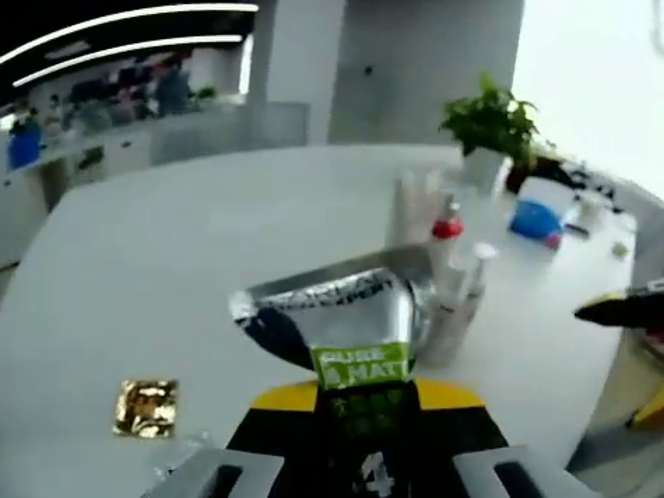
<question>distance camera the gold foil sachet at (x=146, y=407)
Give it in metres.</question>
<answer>About 0.207 metres.</answer>
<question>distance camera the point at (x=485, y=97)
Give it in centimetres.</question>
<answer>About 81.0 centimetres.</answer>
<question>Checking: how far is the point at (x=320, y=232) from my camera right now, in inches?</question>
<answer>About 20.3 inches.</answer>
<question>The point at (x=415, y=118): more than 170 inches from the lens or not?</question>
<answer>No.</answer>
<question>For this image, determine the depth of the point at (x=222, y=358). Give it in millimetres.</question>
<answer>About 272 millimetres.</answer>
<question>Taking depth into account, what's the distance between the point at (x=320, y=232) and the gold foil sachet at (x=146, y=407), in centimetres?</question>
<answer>About 38.6 centimetres.</answer>
